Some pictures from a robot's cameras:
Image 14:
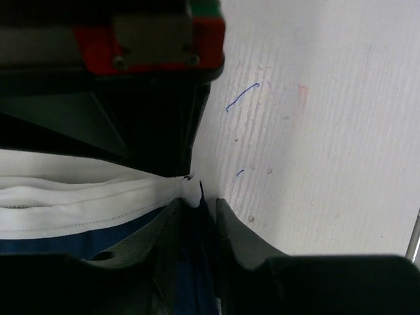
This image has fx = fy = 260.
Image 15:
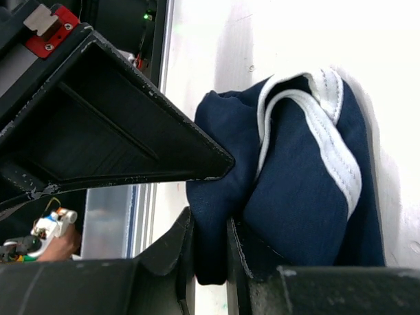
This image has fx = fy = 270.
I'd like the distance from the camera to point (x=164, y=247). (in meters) ~0.089m
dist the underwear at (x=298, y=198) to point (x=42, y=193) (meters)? ~0.099m
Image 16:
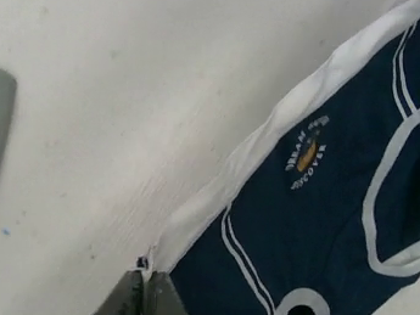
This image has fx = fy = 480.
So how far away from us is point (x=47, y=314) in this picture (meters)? ~0.306m
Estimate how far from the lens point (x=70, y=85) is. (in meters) ~0.363m
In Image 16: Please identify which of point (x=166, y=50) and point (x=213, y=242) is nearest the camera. point (x=213, y=242)
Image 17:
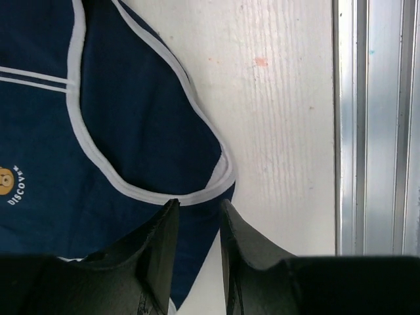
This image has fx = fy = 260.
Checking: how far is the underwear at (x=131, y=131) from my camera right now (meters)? ~0.180m
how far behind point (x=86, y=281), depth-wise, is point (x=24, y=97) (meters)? ~0.134m
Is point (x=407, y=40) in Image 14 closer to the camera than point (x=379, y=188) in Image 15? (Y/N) N
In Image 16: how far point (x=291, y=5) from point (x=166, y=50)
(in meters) ~0.116m
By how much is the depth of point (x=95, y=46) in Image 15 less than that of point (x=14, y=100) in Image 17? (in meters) 0.075m
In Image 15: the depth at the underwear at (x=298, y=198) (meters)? ~0.097m
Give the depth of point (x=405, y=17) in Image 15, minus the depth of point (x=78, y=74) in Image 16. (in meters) -0.284m
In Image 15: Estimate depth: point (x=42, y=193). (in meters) ~0.106m
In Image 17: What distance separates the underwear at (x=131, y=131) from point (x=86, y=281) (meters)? ~0.148m
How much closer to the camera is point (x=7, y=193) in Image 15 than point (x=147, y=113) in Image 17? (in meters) 0.069m
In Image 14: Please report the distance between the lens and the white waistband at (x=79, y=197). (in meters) ~0.137m
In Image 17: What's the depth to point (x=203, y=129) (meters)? ~0.180m
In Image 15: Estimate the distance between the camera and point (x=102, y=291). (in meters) ~0.037m
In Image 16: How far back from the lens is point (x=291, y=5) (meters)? ~0.417m
